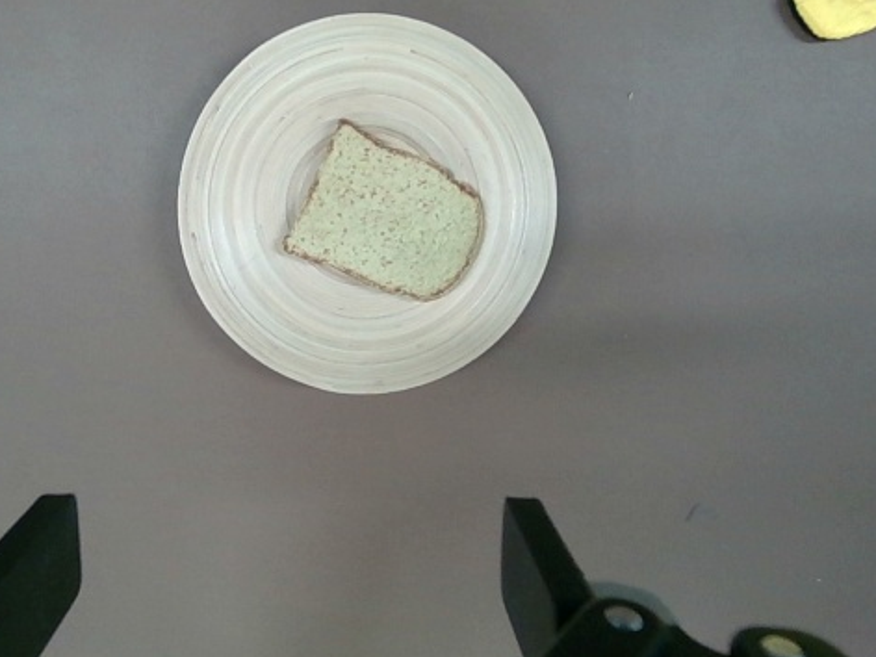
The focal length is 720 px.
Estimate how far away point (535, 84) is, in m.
0.600
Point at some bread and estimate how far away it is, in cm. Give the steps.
Pixel: (386, 218)
Opposite edges: (314, 185), (472, 259)
Size in pixels = √((472 − 314)² + (259 − 185)²) = 174 px
Real size ≈ 14.2 cm
Depth = focal length × real size ÷ size in pixels = 720 × 14.2 ÷ 174 = 58.8 cm
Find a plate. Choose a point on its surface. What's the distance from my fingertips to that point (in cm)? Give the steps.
Where the fingertips would meet: at (291, 539), depth ≈ 16.4 cm
Plate: at (398, 75), depth ≈ 57.9 cm
Forward = object depth − fingertip depth = 57.9 − 16.4 = 41.5 cm
Right of the fingertips ≈ 6.0 cm
Down from the fingertips ≈ -21.7 cm
Distance = √(forward² + right² + down²) = √(41.5² + 6.0² + (-21.7)²) = 47.2 cm
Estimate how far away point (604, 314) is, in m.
0.621
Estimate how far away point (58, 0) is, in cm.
58.3
